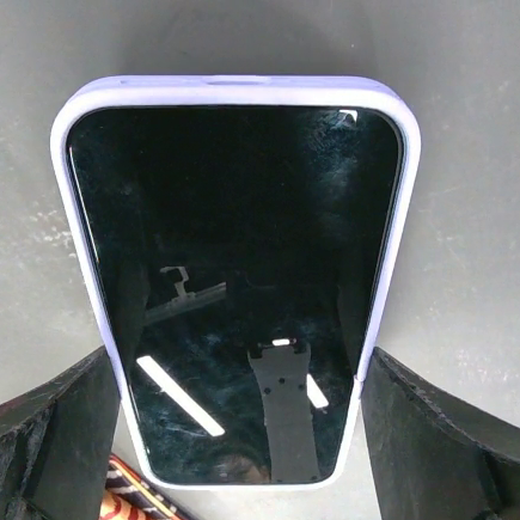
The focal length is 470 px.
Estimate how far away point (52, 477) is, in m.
0.09
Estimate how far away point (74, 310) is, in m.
0.15
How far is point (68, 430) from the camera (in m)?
0.10
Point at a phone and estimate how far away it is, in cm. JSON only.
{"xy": [236, 203], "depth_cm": 10.3}
